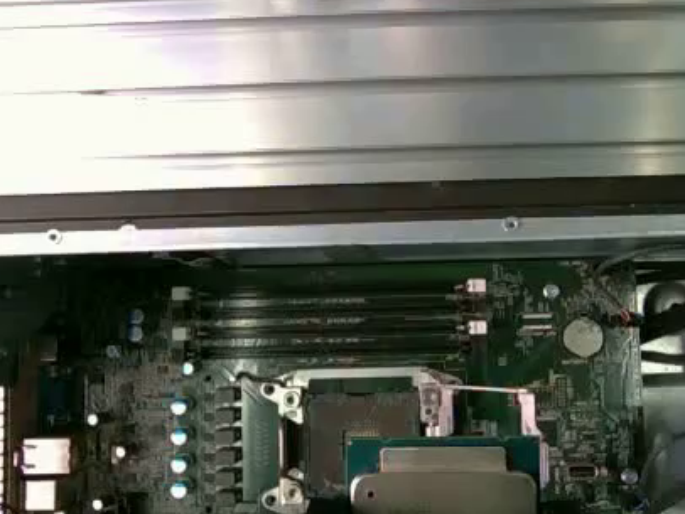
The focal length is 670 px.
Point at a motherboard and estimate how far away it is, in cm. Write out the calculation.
Location: (230, 391)
Endpoints: (82, 433), (638, 395)
Size in pixels = √((638 - 82)² + (433 - 395)²) = 557 px
Physical size ≈ 28.5 cm
Depth = focal length × physical size / size in pixels = 670 × 28.5 / 557 = 34.3 cm
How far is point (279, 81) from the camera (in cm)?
38.3
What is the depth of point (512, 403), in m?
0.34
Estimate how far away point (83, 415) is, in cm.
34.1
